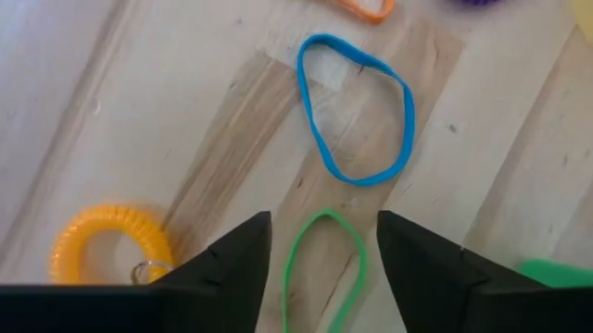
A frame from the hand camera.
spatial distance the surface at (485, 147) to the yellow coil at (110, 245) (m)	0.18
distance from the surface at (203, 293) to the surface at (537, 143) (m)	0.17
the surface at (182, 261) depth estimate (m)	0.14
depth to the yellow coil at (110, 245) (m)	0.13
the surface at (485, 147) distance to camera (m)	0.14
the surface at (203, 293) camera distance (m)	0.05
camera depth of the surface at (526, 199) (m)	0.15
